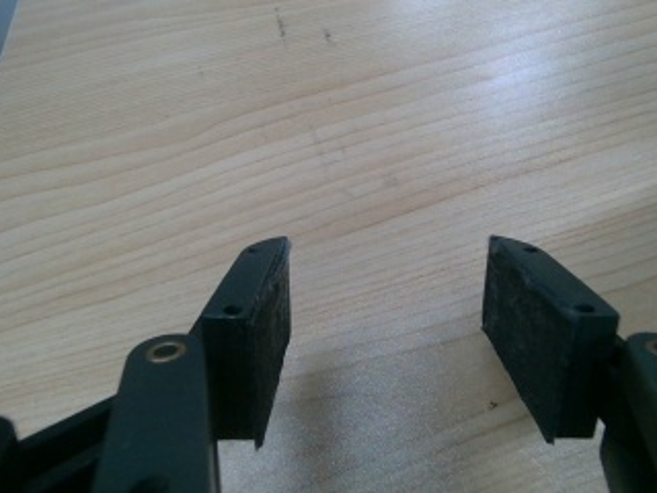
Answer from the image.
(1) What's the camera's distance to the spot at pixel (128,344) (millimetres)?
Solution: about 139 mm
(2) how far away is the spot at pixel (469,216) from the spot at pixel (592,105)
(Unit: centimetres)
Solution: about 7.5 cm
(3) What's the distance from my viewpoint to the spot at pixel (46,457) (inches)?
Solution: about 2.4 in
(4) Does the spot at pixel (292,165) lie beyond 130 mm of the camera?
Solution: yes
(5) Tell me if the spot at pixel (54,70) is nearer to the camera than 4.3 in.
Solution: no
